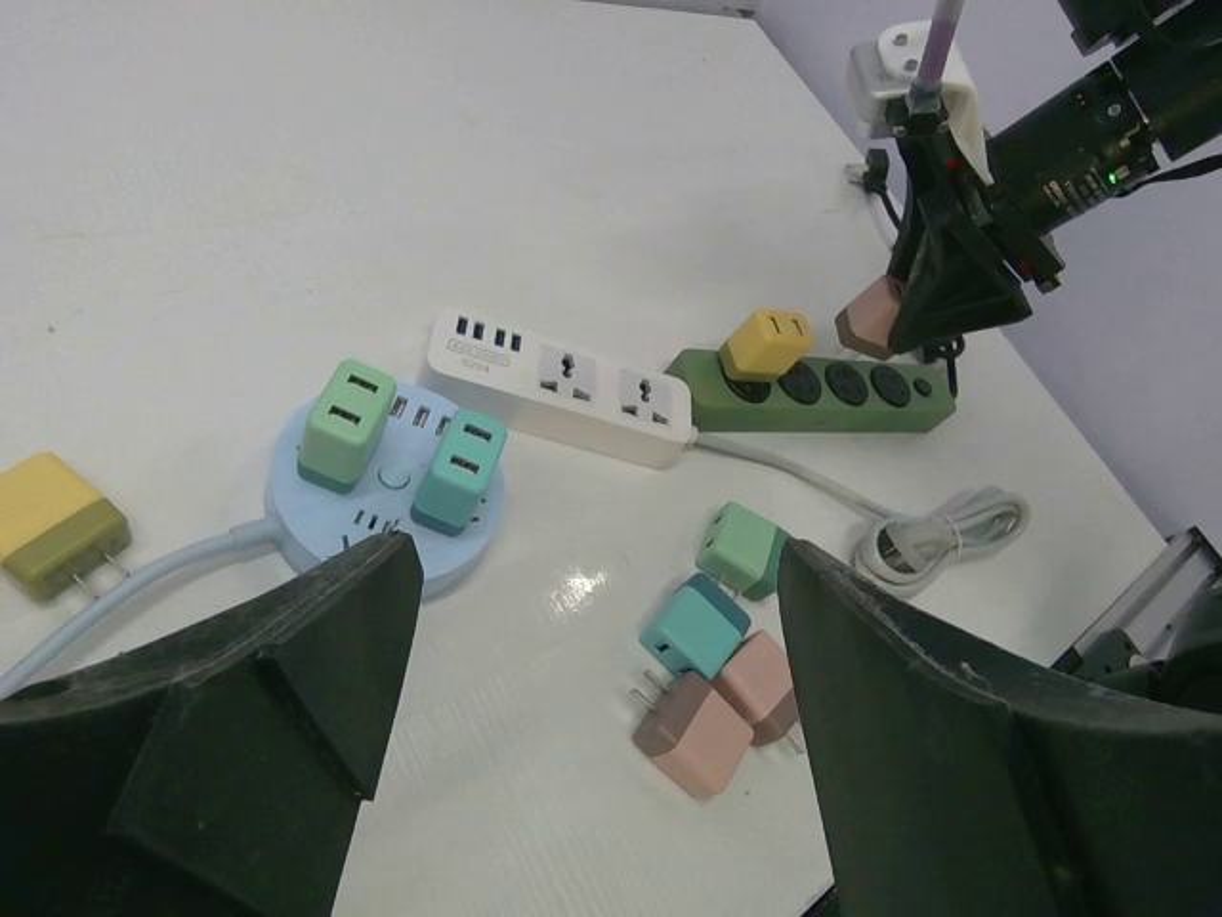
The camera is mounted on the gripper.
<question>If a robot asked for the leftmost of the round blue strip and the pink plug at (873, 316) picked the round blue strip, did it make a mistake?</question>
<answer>no</answer>
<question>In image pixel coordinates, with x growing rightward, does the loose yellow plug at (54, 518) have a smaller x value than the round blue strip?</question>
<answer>yes</answer>
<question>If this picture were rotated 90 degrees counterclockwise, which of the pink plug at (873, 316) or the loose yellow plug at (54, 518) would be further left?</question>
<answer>the pink plug</answer>
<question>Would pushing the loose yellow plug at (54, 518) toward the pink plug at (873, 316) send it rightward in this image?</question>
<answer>yes</answer>
